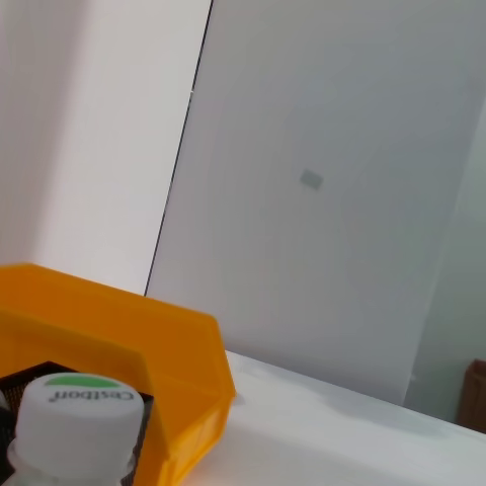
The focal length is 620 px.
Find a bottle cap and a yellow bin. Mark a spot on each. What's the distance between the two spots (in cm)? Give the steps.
Bottle cap: at (79, 420), depth ≈ 16.2 cm
Yellow bin: at (143, 331), depth ≈ 53.7 cm
Difference in the image plane ≈ 9.4 cm
Depth difference = 53.7 - 16.2 = 37.5 cm
Distance = √(difference in the image plane² + depth difference²) = √(9.4² + 37.5²) = 38.7 cm
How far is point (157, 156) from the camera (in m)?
0.827
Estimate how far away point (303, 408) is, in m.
0.717
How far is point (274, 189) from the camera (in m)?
0.870
